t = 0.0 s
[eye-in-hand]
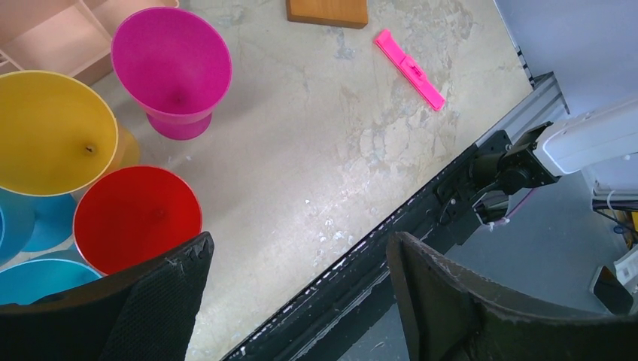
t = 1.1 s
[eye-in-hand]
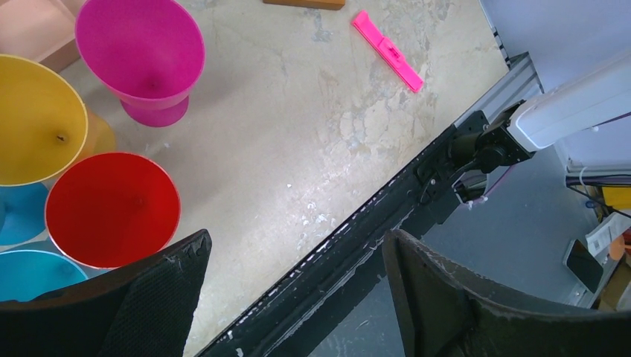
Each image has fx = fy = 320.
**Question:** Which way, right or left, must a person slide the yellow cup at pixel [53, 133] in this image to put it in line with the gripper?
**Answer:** right

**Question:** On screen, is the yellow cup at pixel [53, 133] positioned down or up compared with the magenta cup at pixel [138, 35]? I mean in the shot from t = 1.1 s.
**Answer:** down

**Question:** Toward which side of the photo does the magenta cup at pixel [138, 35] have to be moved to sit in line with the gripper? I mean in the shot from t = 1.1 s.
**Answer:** right

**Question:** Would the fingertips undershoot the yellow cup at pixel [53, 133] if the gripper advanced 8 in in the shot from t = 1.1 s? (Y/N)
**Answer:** N.

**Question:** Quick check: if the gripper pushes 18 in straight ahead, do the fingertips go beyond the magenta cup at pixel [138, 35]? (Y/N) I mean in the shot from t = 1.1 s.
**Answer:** Y.

